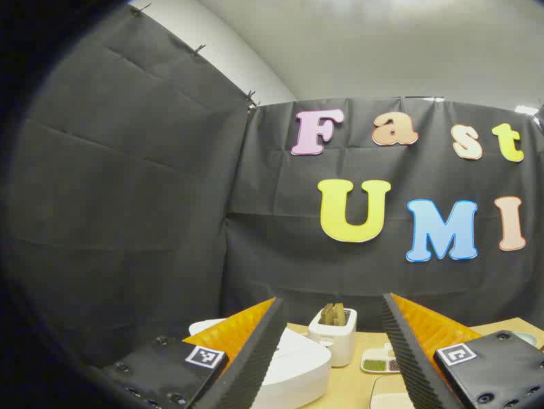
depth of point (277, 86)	2.71 meters.
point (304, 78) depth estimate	2.64 meters.
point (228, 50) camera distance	1.86 meters.
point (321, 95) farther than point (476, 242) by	2.30 meters.
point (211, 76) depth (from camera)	1.14 meters.
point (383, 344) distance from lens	0.60 meters.
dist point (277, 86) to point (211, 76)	1.90 meters.
